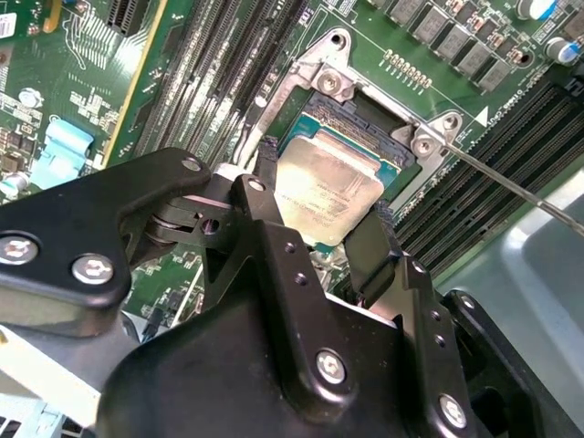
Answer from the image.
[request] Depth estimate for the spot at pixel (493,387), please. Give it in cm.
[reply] 9.3
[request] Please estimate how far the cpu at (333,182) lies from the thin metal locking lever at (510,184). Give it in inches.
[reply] 2.3
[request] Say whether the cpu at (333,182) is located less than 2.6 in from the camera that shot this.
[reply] no
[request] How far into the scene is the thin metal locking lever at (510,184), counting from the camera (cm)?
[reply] 11.3
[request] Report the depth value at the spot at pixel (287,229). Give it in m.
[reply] 0.092
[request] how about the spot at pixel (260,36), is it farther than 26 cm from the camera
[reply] no
